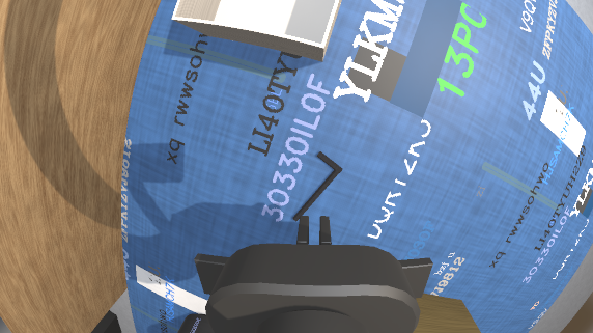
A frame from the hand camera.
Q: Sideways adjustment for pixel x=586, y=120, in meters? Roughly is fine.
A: For pixel x=586, y=120: 0.36 m right.
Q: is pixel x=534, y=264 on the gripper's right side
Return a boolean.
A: true
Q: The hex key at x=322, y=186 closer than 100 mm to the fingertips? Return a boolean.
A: true
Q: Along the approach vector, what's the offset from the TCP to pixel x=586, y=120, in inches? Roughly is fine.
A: Approx. 2 in.
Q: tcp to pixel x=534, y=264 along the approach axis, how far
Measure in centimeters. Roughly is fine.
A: 6 cm along the approach axis.
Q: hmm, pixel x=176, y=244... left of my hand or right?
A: It's left for pixel x=176, y=244.
